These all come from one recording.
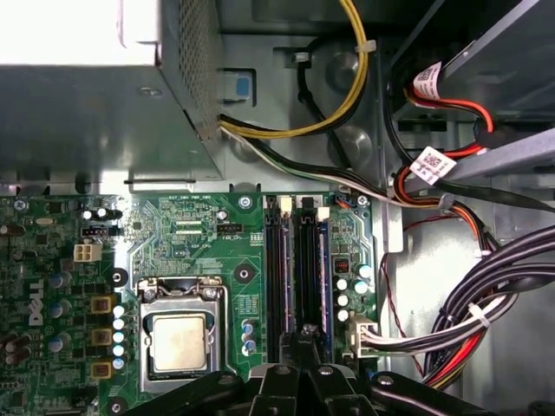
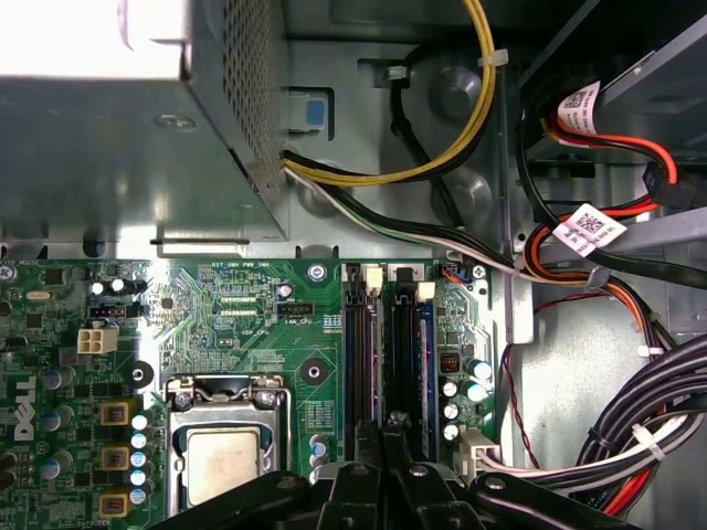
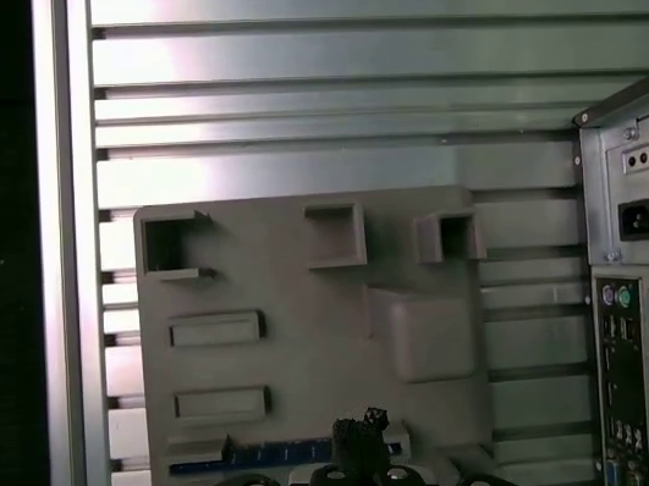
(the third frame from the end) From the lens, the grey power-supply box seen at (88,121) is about 103 millimeters away.
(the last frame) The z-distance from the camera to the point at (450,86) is 324 millimeters.
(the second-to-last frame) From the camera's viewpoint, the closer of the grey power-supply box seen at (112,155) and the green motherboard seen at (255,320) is the grey power-supply box.
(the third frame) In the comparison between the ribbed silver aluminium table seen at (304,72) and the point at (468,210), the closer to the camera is the point at (468,210).
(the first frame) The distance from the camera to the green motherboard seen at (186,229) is 207 millimeters.
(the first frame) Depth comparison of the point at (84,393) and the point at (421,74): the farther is the point at (84,393).
